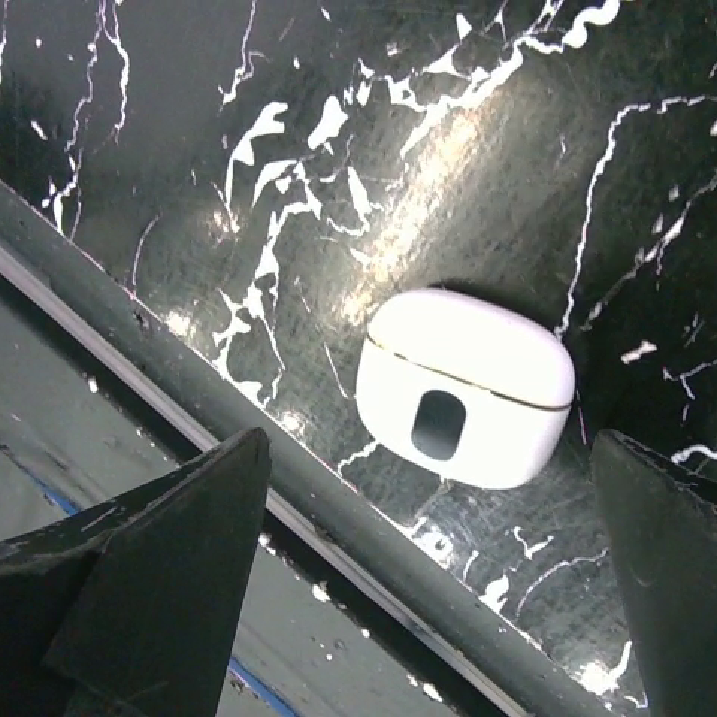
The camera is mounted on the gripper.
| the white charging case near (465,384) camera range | 0.140 metres |
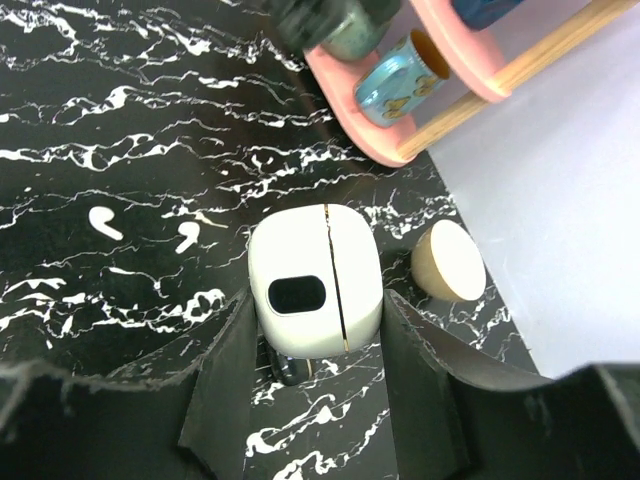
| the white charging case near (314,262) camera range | 0.125 metres |
